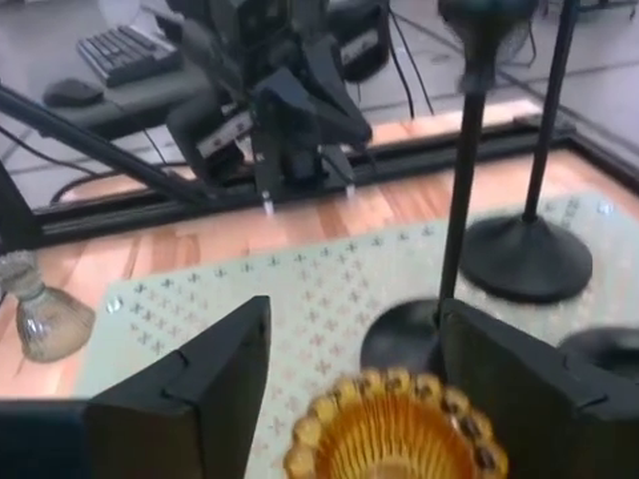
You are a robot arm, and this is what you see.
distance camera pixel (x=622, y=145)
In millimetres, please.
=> 2367 millimetres.
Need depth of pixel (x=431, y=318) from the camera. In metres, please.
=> 0.188 metres.
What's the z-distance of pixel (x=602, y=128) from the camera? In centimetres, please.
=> 253.3 centimetres from the camera.
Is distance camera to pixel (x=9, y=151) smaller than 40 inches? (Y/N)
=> Y.
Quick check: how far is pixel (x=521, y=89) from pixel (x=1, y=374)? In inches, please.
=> Just about 135.2 inches.
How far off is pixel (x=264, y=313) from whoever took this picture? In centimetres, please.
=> The camera is 9.5 centimetres from pixel (x=264, y=313).
